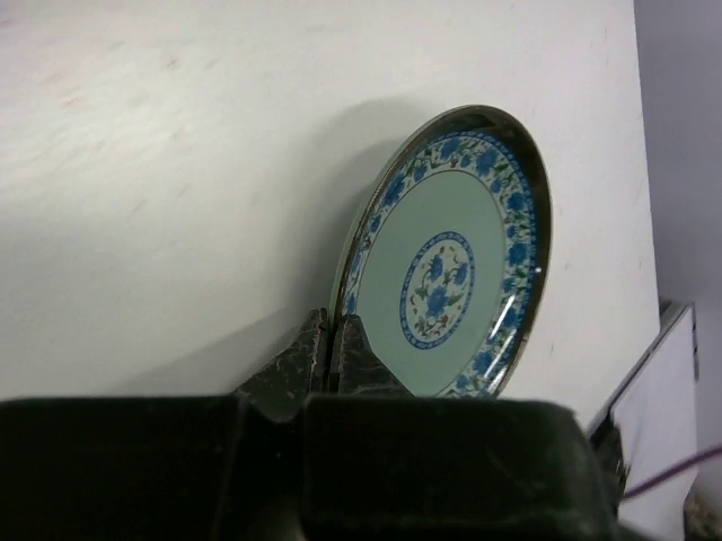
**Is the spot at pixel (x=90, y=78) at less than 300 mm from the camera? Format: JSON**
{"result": true}

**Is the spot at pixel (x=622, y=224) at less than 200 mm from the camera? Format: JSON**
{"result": false}

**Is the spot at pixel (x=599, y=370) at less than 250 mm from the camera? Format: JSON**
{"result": false}

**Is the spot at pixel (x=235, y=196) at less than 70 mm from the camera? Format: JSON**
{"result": false}

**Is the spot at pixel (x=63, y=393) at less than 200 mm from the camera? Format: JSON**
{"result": true}

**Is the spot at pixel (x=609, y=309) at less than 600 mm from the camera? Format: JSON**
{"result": true}

